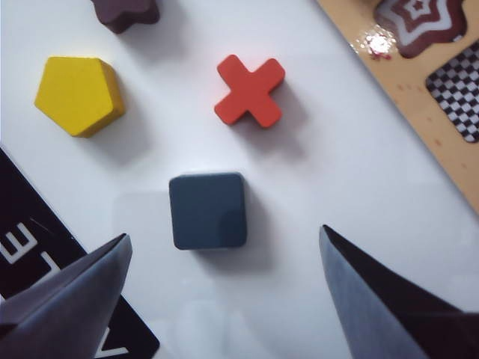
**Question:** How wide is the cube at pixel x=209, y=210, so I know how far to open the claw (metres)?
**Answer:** Roughly 0.033 m.

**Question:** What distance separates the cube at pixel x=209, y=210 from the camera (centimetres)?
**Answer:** It's roughly 14.9 cm from the lens.

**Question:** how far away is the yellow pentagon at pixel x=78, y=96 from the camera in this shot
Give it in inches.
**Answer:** That's 5.9 in.

